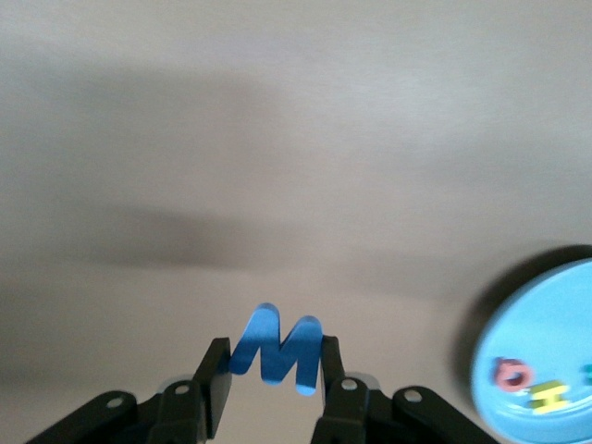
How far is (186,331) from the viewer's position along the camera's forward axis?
28.6cm

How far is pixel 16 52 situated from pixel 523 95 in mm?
329

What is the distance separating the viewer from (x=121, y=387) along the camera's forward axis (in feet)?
0.980

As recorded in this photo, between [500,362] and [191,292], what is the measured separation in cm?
27.5

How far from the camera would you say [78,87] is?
0.729 ft

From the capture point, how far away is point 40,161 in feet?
0.768

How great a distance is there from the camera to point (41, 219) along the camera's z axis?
24.6 cm

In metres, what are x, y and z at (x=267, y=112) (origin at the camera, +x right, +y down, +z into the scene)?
(-0.020, -0.074, 0.237)

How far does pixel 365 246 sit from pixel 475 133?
4.45 inches

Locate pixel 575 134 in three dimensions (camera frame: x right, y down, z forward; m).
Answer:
(0.205, -0.066, 0.261)

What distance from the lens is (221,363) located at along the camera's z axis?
13.9 centimetres

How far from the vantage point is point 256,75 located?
22.9 centimetres

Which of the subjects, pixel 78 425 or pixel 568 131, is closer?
pixel 78 425

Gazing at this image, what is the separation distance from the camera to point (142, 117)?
0.231 metres

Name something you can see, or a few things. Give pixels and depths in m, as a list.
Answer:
- blue plate [555, 320]: 0.309 m

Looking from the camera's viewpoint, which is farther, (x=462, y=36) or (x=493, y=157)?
(x=493, y=157)

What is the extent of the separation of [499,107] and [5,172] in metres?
0.339

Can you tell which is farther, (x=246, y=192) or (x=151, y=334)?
(x=151, y=334)
